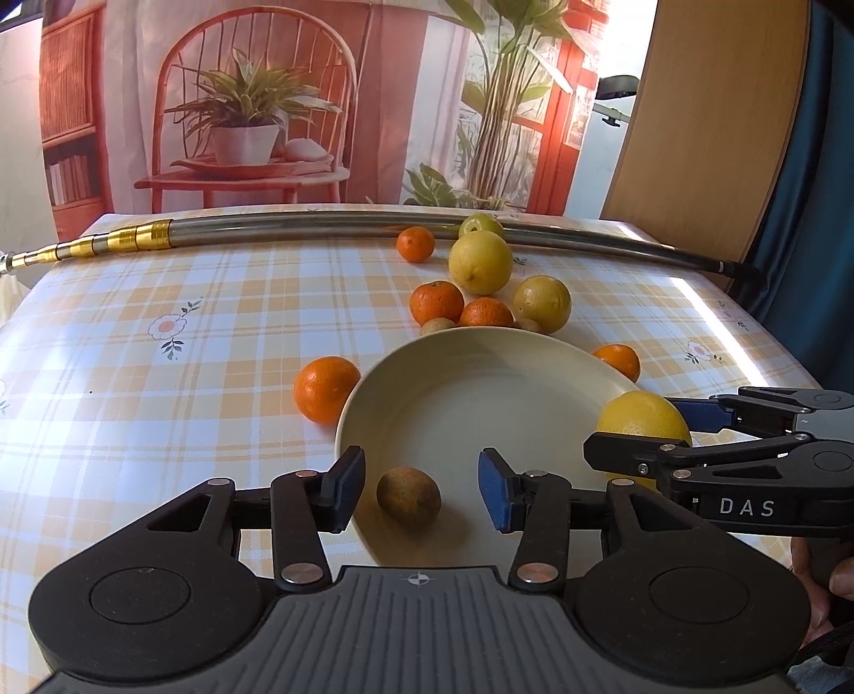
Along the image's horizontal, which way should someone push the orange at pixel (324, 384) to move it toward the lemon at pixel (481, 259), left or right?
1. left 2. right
2

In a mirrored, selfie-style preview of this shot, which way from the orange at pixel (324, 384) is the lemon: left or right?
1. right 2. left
2

